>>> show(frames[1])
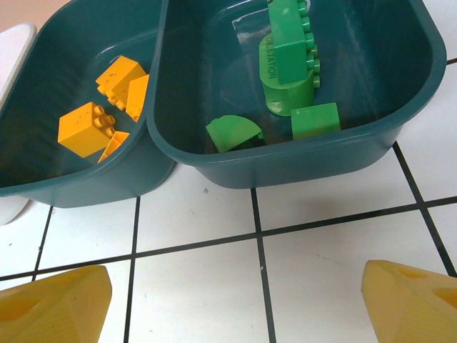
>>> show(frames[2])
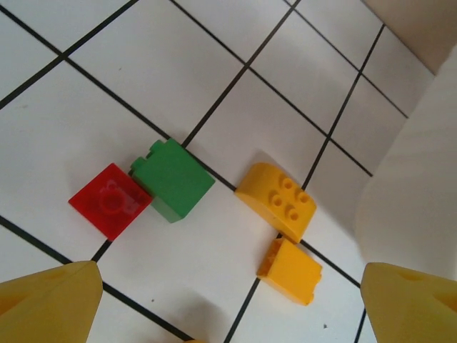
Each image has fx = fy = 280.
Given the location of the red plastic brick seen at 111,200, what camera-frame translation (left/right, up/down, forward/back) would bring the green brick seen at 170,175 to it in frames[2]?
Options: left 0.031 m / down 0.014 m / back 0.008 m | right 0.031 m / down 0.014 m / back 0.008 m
left 0.031 m / down 0.014 m / back 0.008 m
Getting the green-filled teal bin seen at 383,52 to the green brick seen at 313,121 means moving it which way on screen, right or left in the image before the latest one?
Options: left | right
left
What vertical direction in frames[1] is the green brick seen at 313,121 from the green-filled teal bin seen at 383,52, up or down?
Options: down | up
down
